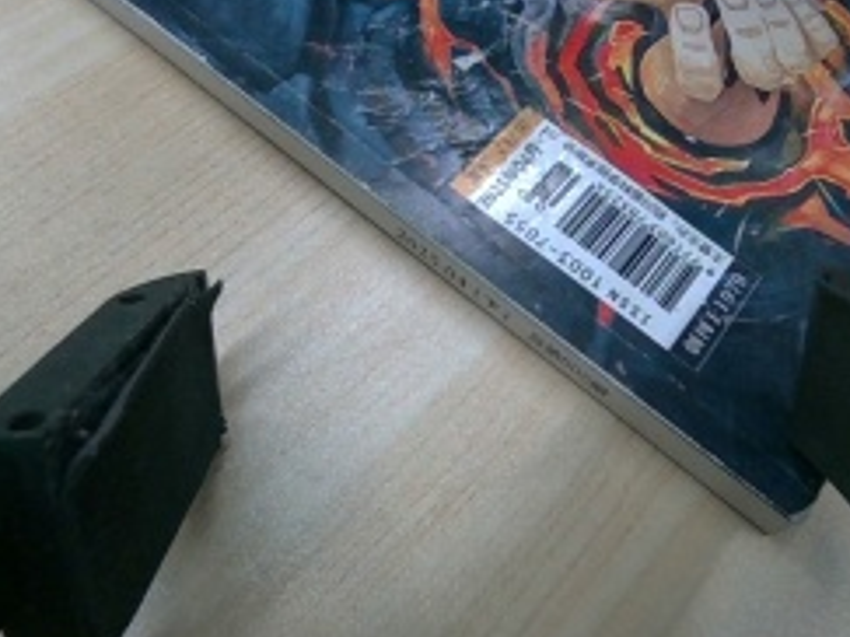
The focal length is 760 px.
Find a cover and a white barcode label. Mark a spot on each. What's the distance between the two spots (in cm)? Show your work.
Cover: at (655, 64), depth ≈ 12.1 cm
White barcode label: at (536, 180), depth ≈ 11.6 cm
Offset across the image ≈ 2.7 cm
Depth offset = 12.1 − 11.6 = 0.5 cm
Distance = √(offset across the image² + depth offset²) = √(2.7² + 0.5²) = 2.7 cm
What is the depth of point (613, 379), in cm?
10.4
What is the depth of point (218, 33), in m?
0.125
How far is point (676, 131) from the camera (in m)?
0.111
